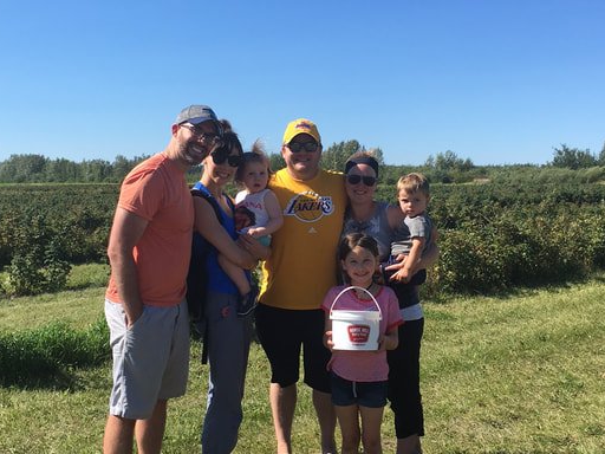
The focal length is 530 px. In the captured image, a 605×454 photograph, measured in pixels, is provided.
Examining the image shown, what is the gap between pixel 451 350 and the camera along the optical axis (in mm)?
6127

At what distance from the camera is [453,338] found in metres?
6.68

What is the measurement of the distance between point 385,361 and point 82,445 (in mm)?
2292

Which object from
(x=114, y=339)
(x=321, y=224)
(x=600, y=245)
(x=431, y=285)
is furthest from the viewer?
(x=600, y=245)

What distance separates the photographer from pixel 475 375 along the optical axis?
5220 mm

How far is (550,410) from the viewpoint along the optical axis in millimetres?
4301

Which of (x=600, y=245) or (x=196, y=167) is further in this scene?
(x=600, y=245)

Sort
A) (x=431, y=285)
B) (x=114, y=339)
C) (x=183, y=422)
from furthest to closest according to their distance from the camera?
(x=431, y=285) → (x=183, y=422) → (x=114, y=339)

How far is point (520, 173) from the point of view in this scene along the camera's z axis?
68591 millimetres

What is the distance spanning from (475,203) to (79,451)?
28.1 metres

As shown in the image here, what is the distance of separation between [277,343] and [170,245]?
1063 mm

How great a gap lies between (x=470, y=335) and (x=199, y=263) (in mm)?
4964

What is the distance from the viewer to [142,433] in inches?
106

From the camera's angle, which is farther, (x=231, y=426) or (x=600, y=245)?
(x=600, y=245)

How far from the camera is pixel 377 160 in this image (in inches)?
128

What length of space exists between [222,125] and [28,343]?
4097 mm

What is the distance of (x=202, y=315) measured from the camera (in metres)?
2.77

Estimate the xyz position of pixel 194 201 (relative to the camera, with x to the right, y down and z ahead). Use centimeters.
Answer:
(-55, -13, 267)

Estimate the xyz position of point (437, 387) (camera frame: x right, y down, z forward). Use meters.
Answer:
(1.26, 1.49, 4.94)

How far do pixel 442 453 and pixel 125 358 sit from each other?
7.51ft

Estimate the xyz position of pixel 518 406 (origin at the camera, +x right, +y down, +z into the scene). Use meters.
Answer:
(1.79, 1.48, 4.42)

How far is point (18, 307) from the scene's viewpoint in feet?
33.2

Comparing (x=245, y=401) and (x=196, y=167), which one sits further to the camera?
(x=245, y=401)
